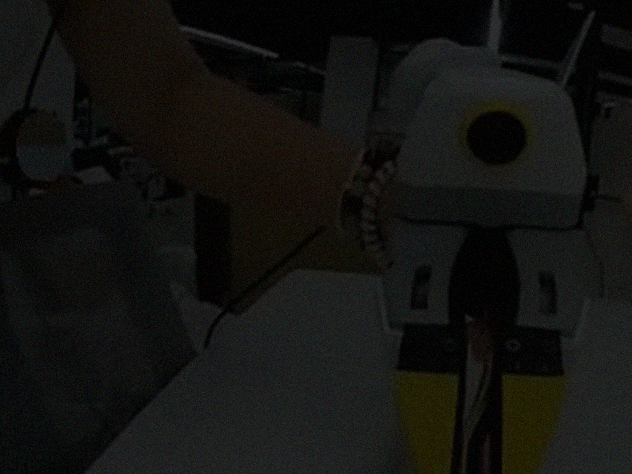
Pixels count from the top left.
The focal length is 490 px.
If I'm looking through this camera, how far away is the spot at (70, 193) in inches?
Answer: 14.9in
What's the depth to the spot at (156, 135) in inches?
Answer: 14.7in
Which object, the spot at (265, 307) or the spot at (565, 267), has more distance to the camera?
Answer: the spot at (265, 307)
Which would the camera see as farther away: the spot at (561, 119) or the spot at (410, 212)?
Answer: the spot at (410, 212)
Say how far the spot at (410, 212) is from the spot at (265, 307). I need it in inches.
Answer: 14.0in
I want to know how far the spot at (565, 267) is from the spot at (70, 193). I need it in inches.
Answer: 14.6in
